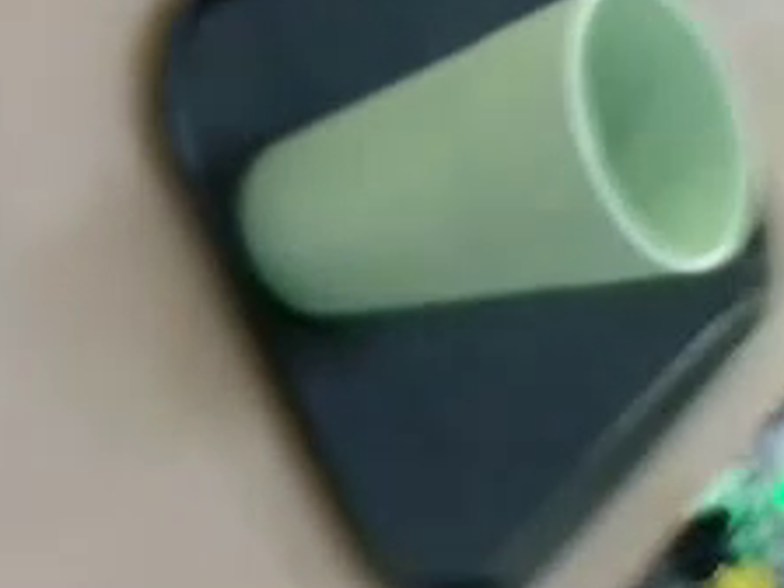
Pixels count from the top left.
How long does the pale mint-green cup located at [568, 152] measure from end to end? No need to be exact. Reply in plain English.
close to 165 mm
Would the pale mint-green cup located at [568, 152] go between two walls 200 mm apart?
Yep.
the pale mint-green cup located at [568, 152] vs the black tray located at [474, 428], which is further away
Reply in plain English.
That's the black tray.
